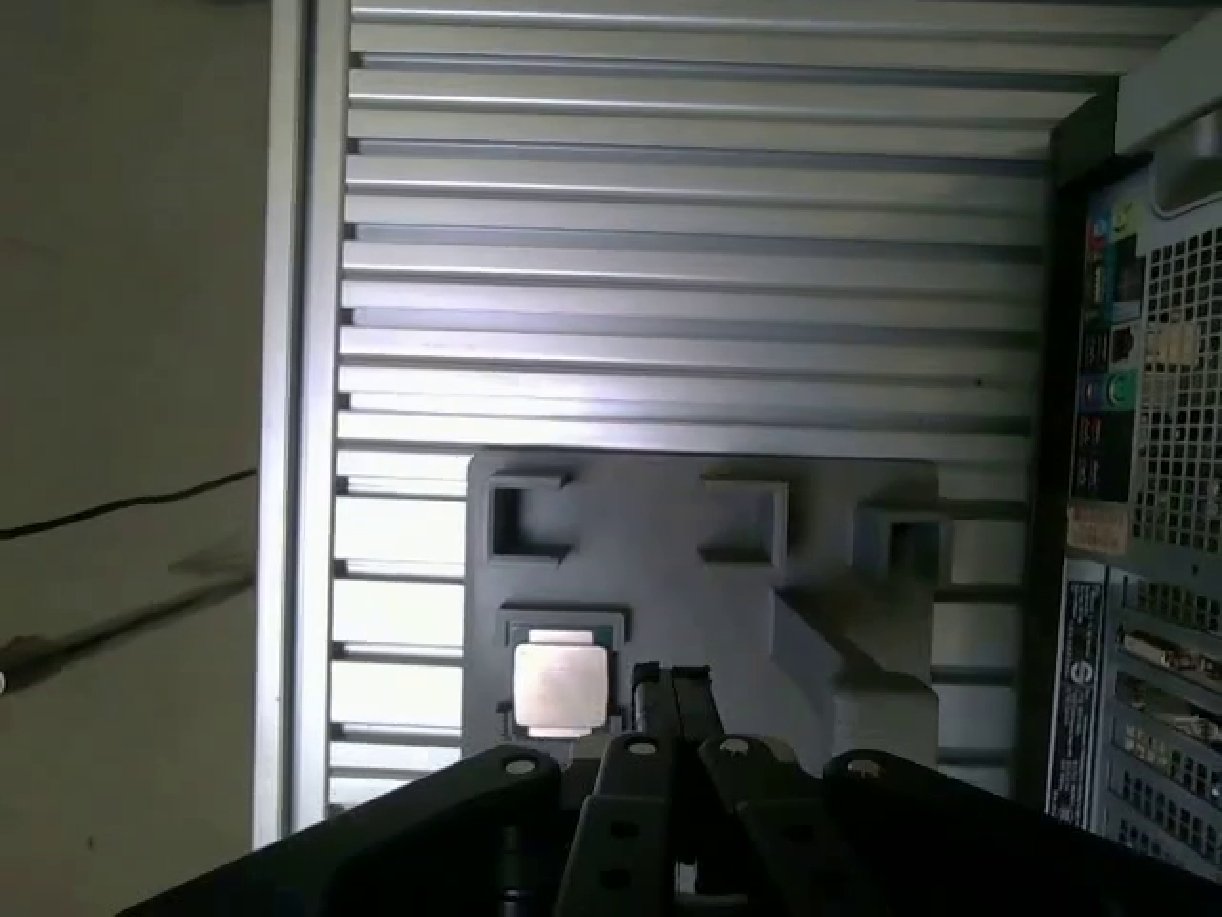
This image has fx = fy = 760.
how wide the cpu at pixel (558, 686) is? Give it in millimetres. 44 millimetres
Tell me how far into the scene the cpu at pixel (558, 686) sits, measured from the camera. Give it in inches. 13.3 inches
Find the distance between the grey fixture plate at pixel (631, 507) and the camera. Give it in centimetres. 34.9 centimetres
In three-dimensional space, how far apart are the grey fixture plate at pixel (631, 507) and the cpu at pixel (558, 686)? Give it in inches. 3.4 inches
